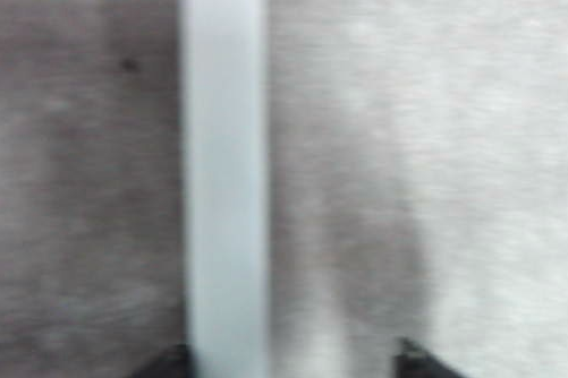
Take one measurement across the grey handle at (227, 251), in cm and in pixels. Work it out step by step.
Actual size ~ 1.9 cm
Endpoints: (186, 253), (268, 251)
Apparent size = sqrt((268 - 186)**2 + (253 - 251)**2) = 82 px
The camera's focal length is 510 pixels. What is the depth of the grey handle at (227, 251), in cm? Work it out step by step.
Depth = focal length * actual size / apparent size = 510 * 1.9 / 82 = 11.8 cm
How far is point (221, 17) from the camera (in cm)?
11.7
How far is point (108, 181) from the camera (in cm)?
13.0
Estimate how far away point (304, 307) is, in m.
0.142
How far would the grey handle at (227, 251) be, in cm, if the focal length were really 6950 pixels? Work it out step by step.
Depth = focal length * actual size / apparent size = 6950 * 1.9 / 82 = 161.0 cm
